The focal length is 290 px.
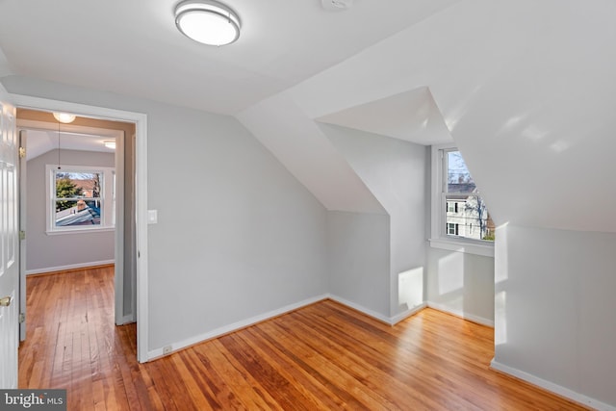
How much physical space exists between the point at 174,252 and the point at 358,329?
2.05m

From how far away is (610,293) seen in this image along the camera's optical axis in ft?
6.39

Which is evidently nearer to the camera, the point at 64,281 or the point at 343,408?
the point at 343,408

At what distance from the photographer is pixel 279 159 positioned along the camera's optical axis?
340cm

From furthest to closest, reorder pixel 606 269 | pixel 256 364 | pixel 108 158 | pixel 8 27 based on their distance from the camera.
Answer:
pixel 108 158
pixel 256 364
pixel 606 269
pixel 8 27

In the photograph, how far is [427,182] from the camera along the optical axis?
3.74m

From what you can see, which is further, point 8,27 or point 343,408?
point 343,408

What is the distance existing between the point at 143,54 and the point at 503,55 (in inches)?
76.2

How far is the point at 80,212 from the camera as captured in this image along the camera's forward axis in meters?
5.68

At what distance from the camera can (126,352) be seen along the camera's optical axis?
8.73 feet

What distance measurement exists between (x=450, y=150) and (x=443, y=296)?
1815mm

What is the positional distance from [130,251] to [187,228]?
1.10 meters

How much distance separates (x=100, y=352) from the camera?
2654 millimetres

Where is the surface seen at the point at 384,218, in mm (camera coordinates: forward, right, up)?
(3314, 878, -155)

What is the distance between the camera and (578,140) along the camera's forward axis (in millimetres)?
1510

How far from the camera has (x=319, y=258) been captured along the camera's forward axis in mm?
3945

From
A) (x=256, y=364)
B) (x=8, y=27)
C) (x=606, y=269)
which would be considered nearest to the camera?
(x=8, y=27)

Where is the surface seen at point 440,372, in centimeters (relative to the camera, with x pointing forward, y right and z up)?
(237, 109, -137)

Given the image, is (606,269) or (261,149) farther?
(261,149)

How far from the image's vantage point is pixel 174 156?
2662 millimetres

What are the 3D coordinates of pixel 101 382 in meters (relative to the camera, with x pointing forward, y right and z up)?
(2.24, -1.60, -1.37)

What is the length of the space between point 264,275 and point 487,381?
7.49 feet

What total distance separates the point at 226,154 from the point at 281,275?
1.58 metres
